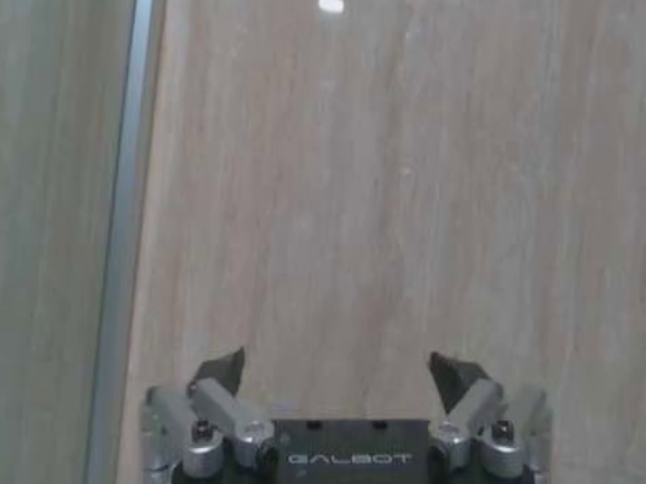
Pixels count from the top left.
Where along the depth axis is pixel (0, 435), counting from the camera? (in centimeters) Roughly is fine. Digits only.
53
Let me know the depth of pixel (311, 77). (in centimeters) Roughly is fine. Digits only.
67
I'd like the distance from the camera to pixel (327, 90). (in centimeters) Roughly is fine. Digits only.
67
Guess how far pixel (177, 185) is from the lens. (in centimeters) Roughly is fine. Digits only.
67
